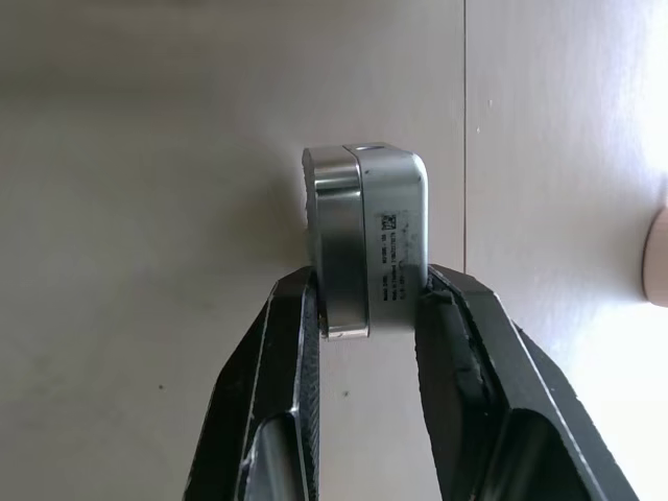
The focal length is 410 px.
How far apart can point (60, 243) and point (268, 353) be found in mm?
58

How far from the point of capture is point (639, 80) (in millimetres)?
263

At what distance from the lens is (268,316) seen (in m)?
0.073

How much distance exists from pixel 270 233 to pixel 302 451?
66 mm

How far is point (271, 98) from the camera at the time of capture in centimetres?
11.3

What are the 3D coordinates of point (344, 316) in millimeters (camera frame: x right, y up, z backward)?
(3, -14, -87)

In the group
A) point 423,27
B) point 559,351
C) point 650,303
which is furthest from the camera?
point 650,303

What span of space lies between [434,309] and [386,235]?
1.8 centimetres

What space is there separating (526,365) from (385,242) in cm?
3.4

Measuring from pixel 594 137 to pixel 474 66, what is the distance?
117 mm

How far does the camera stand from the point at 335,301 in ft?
0.283

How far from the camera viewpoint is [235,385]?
0.204ft

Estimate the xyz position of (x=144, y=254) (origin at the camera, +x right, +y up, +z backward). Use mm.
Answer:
(-44, -1, -99)

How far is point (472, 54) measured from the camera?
0.540 feet

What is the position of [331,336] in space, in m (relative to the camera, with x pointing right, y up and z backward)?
(0.001, -0.019, -0.088)

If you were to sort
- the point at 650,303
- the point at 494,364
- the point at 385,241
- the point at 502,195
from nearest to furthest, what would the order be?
1. the point at 494,364
2. the point at 385,241
3. the point at 502,195
4. the point at 650,303

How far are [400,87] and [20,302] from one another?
127 millimetres

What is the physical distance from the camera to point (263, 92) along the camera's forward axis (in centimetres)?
11.1

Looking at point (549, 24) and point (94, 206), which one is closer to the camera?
point (94, 206)

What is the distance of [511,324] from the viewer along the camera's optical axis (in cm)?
6.7

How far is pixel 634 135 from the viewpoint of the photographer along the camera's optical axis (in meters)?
0.267

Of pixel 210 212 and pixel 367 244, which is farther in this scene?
pixel 210 212
